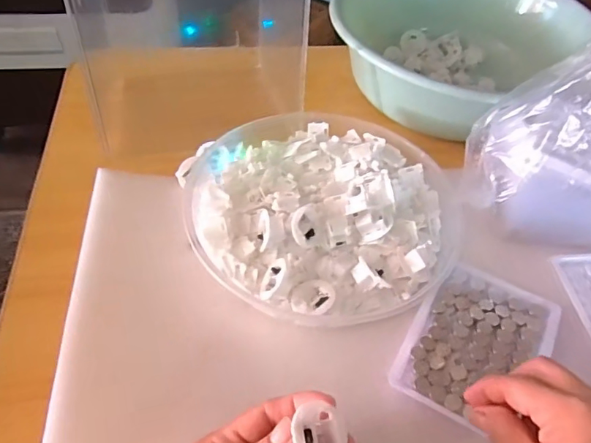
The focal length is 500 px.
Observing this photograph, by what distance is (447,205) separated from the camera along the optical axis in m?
0.428

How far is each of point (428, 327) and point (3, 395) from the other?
1.025 feet

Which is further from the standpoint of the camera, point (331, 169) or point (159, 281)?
point (331, 169)

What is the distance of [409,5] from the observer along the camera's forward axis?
633mm

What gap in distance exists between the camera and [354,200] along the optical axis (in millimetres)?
411

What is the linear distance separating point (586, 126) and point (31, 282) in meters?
0.442

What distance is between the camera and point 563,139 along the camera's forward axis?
0.369 meters

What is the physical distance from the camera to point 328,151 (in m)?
0.466

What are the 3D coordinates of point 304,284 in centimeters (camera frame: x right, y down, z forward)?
(0.7, 4.7, 38.0)

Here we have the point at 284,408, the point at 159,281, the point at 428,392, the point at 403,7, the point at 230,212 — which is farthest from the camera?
the point at 403,7

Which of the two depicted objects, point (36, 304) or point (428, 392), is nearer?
point (428, 392)

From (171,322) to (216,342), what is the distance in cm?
3.6

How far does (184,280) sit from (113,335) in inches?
2.63

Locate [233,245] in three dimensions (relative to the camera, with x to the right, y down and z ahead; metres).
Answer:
(-0.050, 0.019, 0.404)

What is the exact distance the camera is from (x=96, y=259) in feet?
1.243

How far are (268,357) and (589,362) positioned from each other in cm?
22.8

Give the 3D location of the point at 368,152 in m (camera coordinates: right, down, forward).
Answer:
(0.067, -0.063, 0.459)

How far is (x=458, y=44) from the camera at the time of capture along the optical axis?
0.654 m

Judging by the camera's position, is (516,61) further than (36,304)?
Yes

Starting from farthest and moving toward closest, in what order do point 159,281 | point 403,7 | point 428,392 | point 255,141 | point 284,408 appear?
point 403,7 → point 255,141 → point 159,281 → point 428,392 → point 284,408

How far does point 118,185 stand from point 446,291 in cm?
28.7

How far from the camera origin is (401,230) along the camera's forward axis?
0.416m

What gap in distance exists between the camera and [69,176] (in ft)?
1.608
